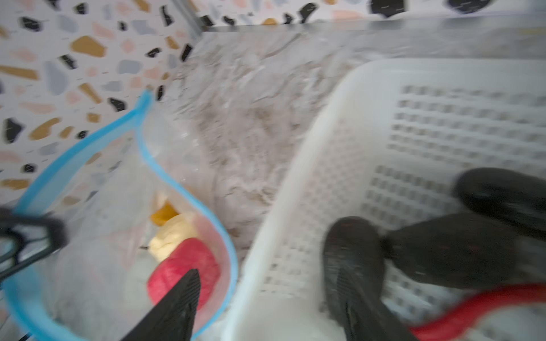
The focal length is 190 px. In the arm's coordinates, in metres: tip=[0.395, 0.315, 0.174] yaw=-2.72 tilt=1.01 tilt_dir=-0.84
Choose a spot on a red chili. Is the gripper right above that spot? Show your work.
Red chili: pixel (444, 329)
Going straight down, the gripper lands at: (326, 274)
Gap right in the image ≈ 0.091 m
Gap up in the image ≈ -0.037 m
Image right, in the arm's axes = (cos(yaw), sin(yaw)) = (cos(-2.72), sin(-2.72)) = (-0.912, -0.409)
Image up, in the arm's axes = (-sin(yaw), cos(yaw)) = (0.409, -0.912)
Move = gap right · image right + gap up · image up = 0.091 · (-0.912, -0.409) + (-0.037) · (0.409, -0.912) = (-0.098, -0.003) m
New position = tip + move = (0.395, 0.315) + (-0.098, -0.003) = (0.297, 0.312) m
Distance to move = √((-0.098)² + (-0.003)²) = 0.098 m
Lined up (within 0.02 m)? 0.098 ≥ 0.02, so no
